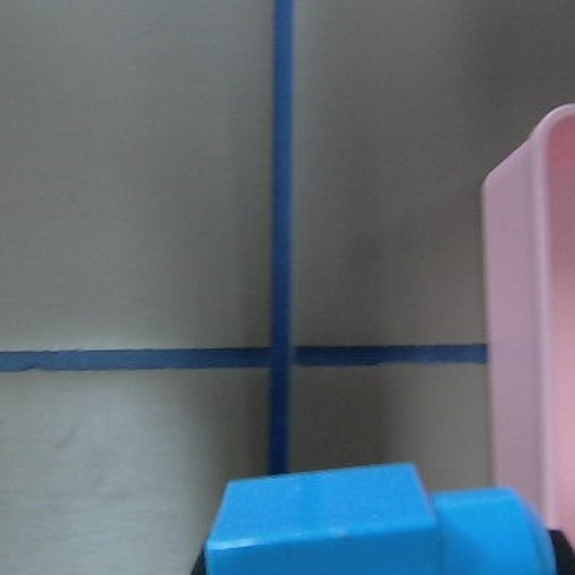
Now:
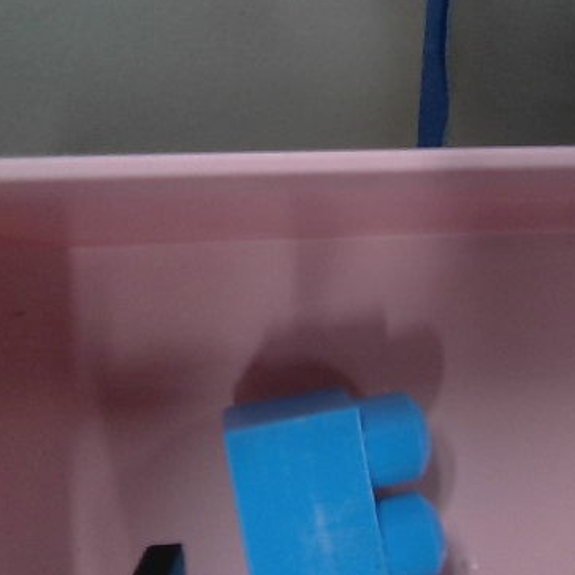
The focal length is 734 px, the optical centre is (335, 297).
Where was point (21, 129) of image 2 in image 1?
[511, 97]
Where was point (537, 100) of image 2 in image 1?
out of view
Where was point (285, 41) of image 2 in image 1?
out of view
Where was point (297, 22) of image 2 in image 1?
out of view
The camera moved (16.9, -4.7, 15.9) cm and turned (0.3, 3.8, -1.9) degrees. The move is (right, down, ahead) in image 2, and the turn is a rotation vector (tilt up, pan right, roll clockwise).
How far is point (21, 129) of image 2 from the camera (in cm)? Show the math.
Match in image 1: (511, 97)
Lens distortion: small
Without the rotation = (511, 97) rotated by (-0.3, -3.8, 1.9) degrees = (466, 109)
Parallax in x = 466 − 21 = 445 px
Pixels from centre = 466 − 335 = 131 px
Depth = (focal length × move right − pixels from centre × move ahead) ÷ parallax = (734 × 16.9 − 131 × 15.9) ÷ 445 = (12404.6 − 2082.9) ÷ 445 = 10321.7 ÷ 445 = 23.2 cm
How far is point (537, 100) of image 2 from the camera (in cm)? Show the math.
Match in image 1: out of view, so can't triangulate
Depth by eye ≈ 25.3 cm
